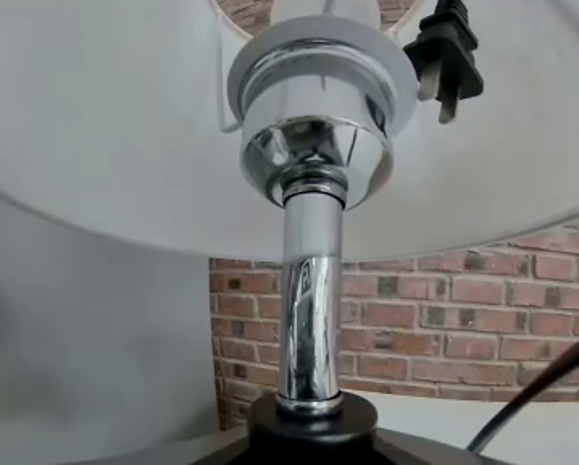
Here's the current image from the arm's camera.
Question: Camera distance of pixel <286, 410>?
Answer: 6.6 cm

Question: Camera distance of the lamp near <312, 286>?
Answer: 7.6 cm

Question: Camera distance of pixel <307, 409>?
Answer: 6.4 cm

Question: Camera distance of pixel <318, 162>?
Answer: 8.8 cm

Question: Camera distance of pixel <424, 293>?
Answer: 42.3 cm

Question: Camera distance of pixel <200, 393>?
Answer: 45.3 cm

